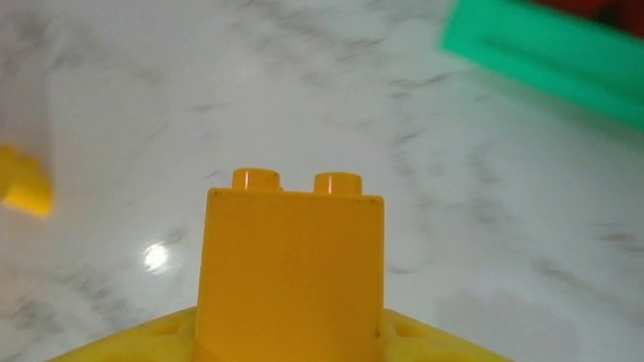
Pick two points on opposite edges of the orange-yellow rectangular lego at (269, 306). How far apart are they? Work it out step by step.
Real size ≈ 3.1 cm
Opposite edges: (198, 301), (382, 314)
Apparent size = √((382 − 198)² + (314 − 301)²) = 184 px
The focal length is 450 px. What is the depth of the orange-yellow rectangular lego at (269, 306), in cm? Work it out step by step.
Distance = focal length × real size / apparent size = 450 × 3.1 / 184 = 7.6 cm
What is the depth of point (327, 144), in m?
0.22
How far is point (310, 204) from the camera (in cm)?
7.8
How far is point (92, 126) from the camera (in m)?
0.25
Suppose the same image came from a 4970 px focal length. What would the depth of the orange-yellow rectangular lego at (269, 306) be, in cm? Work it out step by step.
Distance = focal length × real size / apparent size = 4970 × 3.1 / 184 = 83.7 cm
